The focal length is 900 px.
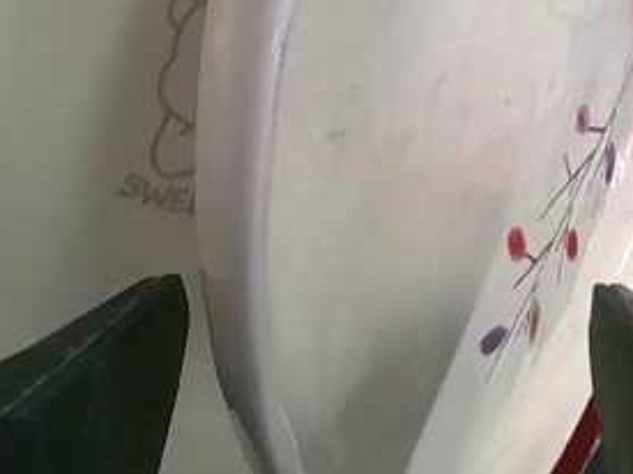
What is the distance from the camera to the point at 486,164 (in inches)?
5.63

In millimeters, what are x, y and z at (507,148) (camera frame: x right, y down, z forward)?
(32, -15, 148)

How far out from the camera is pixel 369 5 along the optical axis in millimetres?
106

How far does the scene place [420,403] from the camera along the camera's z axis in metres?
0.145

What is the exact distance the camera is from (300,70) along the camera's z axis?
98 mm

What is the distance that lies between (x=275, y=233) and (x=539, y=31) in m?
0.070

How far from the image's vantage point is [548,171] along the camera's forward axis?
164 mm

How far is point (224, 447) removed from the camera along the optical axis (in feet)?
0.561

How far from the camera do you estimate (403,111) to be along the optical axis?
4.69 inches

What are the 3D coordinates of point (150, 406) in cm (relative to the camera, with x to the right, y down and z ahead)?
(-2.3, 2.4, 13.3)

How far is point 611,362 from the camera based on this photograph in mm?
125

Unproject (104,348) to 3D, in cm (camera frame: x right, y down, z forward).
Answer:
(-2.6, 1.3, 11.6)

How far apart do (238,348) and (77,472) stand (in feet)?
0.077

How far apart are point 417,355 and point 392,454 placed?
15mm

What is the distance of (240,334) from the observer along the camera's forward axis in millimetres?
101

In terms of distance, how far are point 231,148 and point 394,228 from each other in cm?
3.7
